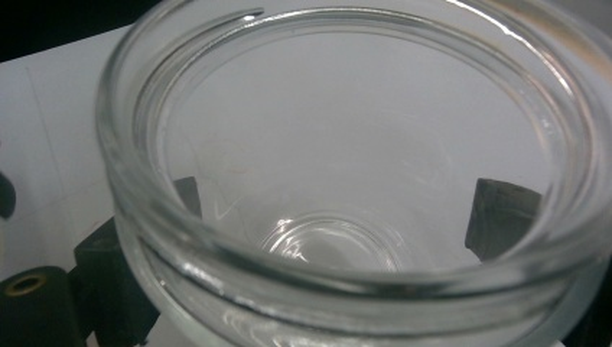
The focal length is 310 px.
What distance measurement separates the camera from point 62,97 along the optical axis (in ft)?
1.010

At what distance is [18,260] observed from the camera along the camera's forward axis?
199mm

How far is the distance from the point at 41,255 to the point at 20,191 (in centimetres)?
6.8

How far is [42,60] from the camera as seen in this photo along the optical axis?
0.352 m

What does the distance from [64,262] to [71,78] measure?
22.3cm

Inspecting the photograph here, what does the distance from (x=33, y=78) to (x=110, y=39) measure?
3.64 inches

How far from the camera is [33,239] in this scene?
20.9 centimetres

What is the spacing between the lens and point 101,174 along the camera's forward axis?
24.3cm

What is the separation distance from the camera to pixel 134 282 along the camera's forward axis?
6.1 cm

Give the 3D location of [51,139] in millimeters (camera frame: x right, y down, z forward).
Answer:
(-221, -29, 270)

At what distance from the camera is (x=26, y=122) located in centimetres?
28.6

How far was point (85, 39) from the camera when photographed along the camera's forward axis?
1.237 feet

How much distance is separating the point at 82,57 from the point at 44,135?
128mm

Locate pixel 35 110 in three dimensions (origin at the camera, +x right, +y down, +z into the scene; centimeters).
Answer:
(-25.7, -5.9, 29.6)

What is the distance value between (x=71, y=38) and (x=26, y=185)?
9.32 inches

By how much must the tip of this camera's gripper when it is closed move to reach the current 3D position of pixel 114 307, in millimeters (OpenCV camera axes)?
(-44, 18, -54)

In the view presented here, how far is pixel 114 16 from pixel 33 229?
0.325m

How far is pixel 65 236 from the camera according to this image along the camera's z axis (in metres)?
0.209

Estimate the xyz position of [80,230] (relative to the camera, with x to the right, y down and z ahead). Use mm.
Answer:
(-153, 39, 212)
